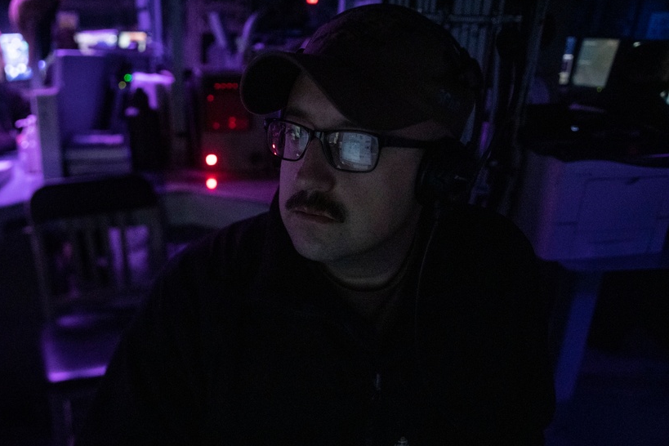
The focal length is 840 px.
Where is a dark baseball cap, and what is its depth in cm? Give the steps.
Position in the image: (374, 71)
Opposite edges: (247, 68), (480, 73)
Span in pixels = √((480 - 247)² + (73 - 68)²) = 233 px
True span ≈ 25.0 cm
Distance = focal length · true span / span in pixels = 840 · 25.0 / 233 = 90.1 cm
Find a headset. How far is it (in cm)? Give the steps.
Position in the image: (451, 152)
Opposite edges: (441, 204), (472, 59)
Span in pixels = √((472 - 441)² + (204 - 59)²) = 148 px
True span ≈ 16.4 cm
Distance = focal length · true span / span in pixels = 840 · 16.4 / 148 = 93.1 cm
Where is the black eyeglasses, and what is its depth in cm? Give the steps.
Position in the image: (333, 144)
Opposite edges: (266, 138), (428, 146)
Span in pixels = √((428 - 266)² + (146 - 138)²) = 162 px
True span ≈ 17.4 cm
Distance = focal length · true span / span in pixels = 840 · 17.4 / 162 = 90.2 cm
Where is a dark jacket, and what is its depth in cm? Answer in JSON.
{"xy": [323, 417], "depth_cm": 93.7}
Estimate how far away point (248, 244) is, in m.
0.991
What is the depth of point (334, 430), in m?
0.940
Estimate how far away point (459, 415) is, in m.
0.948
